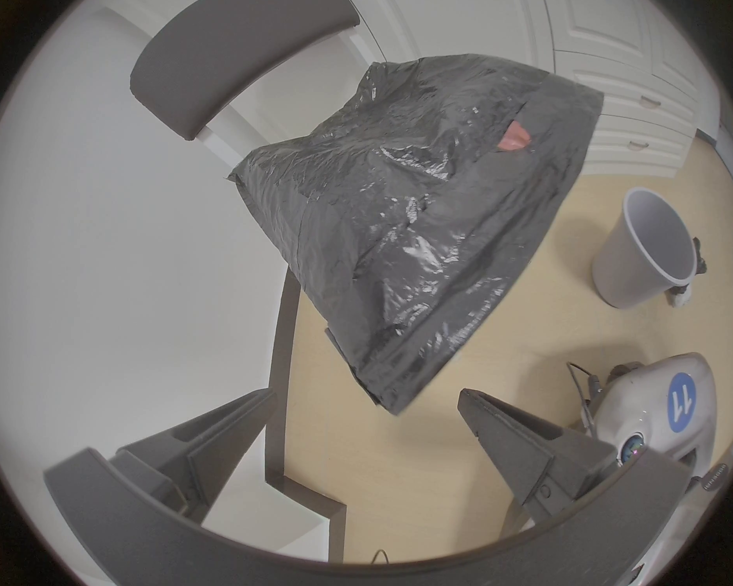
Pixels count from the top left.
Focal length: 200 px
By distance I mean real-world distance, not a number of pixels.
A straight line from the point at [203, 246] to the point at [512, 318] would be eighty-nine centimetres long.
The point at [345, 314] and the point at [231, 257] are sixty-six centimetres apart.
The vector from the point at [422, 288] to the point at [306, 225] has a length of nine centimetres.
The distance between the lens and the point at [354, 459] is fifty-one centimetres.
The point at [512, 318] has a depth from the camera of forty-five centimetres.
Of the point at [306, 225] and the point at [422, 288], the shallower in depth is the point at [422, 288].
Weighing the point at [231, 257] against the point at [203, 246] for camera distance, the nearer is the point at [203, 246].
